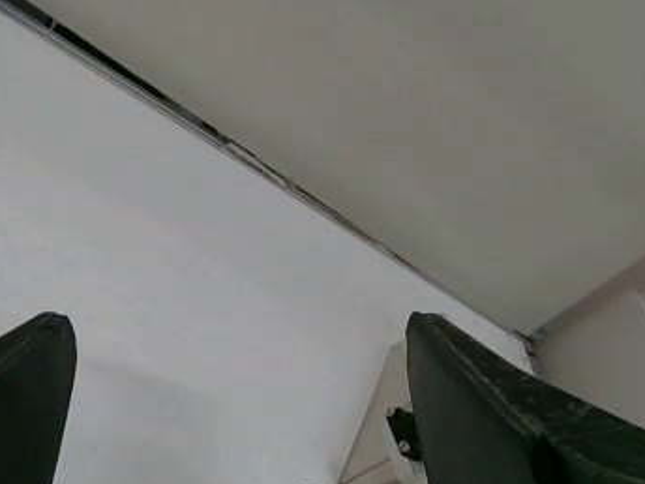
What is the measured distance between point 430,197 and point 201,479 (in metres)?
0.48

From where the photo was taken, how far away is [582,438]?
0.276 feet

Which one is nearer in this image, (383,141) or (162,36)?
(162,36)

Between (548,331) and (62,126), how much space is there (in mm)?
752

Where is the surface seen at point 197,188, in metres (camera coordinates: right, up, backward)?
(-0.114, 0.048, -0.662)

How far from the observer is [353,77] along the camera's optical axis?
0.73 m

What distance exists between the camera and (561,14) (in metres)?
0.71

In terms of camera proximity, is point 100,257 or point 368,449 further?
point 368,449

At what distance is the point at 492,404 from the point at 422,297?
2.571ft

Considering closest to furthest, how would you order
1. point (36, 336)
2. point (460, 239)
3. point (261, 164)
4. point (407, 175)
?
point (36, 336) → point (261, 164) → point (407, 175) → point (460, 239)

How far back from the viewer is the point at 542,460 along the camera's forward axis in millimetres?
78

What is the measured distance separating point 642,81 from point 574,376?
0.41 m

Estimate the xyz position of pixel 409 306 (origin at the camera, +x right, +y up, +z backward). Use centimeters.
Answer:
(9.7, -7.3, -83.3)

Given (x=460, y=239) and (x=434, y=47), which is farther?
(x=460, y=239)

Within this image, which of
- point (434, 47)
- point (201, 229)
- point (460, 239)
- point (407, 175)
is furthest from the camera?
point (460, 239)

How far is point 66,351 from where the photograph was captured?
13.9 centimetres

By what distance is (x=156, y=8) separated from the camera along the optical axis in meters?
0.66

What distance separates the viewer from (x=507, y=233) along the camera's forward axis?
918 mm

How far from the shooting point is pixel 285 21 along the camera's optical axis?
0.68m

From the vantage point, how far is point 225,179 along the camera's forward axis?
2.316ft

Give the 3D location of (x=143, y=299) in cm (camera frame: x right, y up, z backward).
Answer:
(-13.1, -4.2, -52.8)

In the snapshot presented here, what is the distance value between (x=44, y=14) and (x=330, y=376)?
414 millimetres

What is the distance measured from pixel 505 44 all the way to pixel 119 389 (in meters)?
0.50
